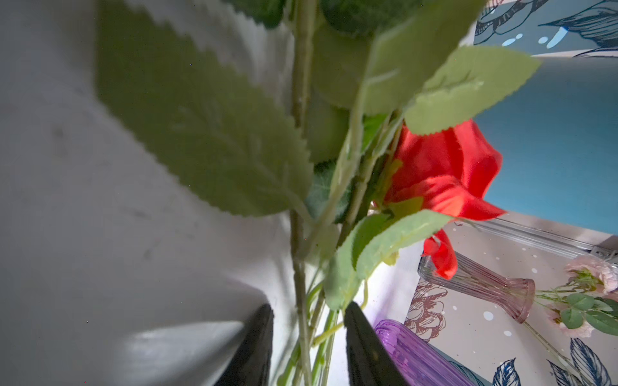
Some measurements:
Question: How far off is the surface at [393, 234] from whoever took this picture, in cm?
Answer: 9.2 centimetres or so.

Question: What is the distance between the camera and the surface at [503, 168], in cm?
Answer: The camera is 12.8 centimetres from the surface at [503, 168].

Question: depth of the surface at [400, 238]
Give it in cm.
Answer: Roughly 9.7 centimetres from the viewpoint.

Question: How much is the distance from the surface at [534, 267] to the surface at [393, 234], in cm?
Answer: About 89.5 centimetres.

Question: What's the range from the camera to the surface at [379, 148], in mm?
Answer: 85 millimetres.

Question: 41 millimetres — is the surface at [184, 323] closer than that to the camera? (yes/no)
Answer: no

